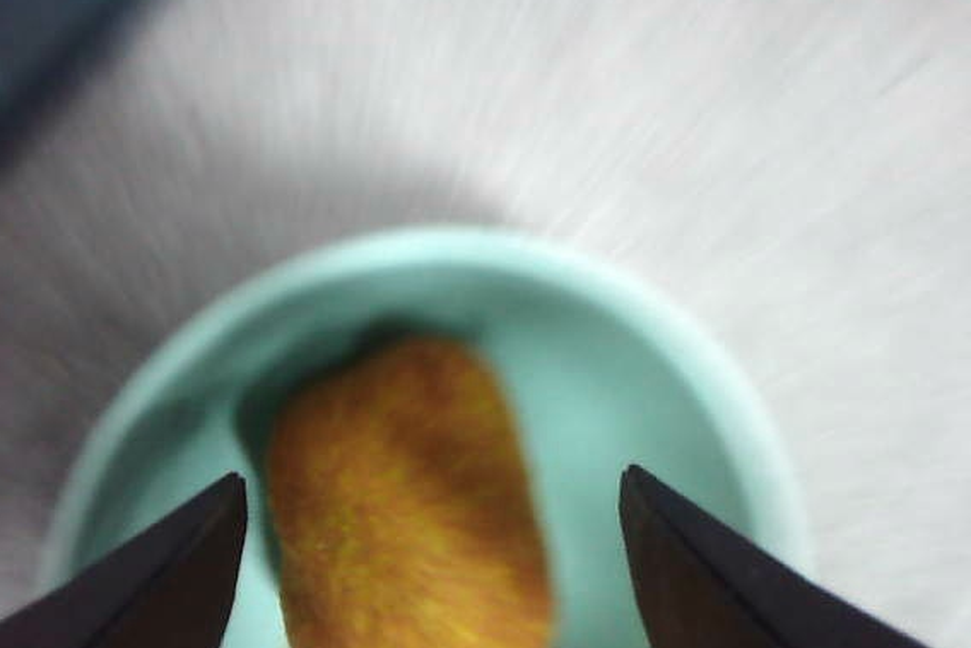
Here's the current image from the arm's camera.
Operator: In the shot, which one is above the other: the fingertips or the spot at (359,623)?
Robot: the fingertips
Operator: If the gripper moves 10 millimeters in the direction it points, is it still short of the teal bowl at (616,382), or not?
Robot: yes
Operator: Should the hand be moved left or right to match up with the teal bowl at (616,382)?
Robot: right
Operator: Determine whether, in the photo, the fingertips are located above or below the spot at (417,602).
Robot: above
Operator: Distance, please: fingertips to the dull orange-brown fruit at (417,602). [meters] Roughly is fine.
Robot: approx. 0.02 meters
